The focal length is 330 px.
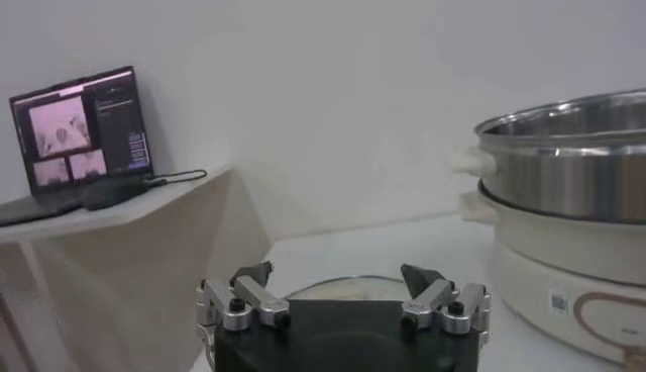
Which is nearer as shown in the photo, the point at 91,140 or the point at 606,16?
the point at 606,16

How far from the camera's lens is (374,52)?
2.244ft

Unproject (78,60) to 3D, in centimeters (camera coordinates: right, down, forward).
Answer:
(-62.2, -33.3, 83.7)

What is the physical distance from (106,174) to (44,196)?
5.71 inches

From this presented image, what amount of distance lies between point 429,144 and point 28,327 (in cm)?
115.9

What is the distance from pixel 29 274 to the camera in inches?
35.54

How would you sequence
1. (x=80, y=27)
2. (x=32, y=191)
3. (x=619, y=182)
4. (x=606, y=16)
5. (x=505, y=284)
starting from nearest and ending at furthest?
(x=619, y=182) → (x=505, y=284) → (x=606, y=16) → (x=80, y=27) → (x=32, y=191)

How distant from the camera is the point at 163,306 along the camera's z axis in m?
0.901

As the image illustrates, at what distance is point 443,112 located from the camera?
2.230 feet

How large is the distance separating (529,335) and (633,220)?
17.2 centimetres

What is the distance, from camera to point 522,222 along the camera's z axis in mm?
322

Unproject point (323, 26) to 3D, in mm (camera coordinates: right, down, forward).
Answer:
(1, -344, 695)

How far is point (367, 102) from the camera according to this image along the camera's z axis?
707 mm

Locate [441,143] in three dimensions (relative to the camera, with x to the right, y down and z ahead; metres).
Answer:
(0.247, -0.101, 0.692)

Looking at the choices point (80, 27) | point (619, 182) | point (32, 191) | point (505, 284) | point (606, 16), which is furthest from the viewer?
point (32, 191)

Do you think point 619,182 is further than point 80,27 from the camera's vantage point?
No

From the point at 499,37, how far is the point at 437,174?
0.930 ft

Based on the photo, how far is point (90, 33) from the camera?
0.814 meters

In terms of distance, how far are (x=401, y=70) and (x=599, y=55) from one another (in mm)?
353

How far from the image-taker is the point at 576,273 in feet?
0.971

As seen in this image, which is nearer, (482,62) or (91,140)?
(482,62)

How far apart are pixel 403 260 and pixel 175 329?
0.688 meters

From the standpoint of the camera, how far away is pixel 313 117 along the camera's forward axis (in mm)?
739
